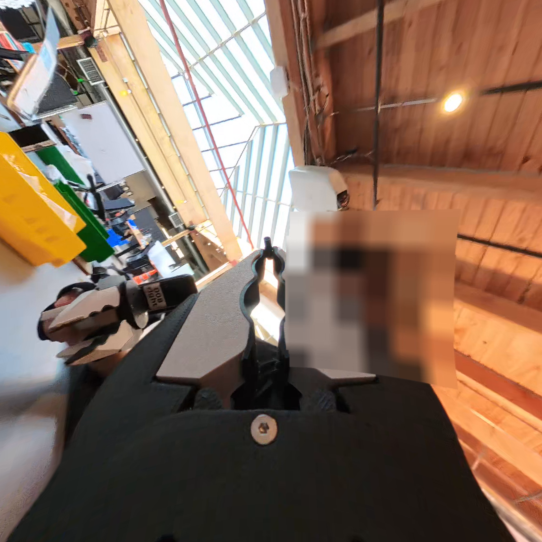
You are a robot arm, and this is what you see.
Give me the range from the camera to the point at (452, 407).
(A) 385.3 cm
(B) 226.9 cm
(A)

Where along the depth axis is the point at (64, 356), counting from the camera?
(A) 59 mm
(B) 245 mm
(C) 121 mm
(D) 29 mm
(B)

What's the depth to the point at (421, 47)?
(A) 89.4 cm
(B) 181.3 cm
(B)

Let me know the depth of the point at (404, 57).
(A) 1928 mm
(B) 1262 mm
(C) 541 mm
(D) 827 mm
(A)

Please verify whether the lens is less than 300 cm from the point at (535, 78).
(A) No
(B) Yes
(B)

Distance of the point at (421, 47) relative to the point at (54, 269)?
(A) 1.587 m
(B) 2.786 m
(B)

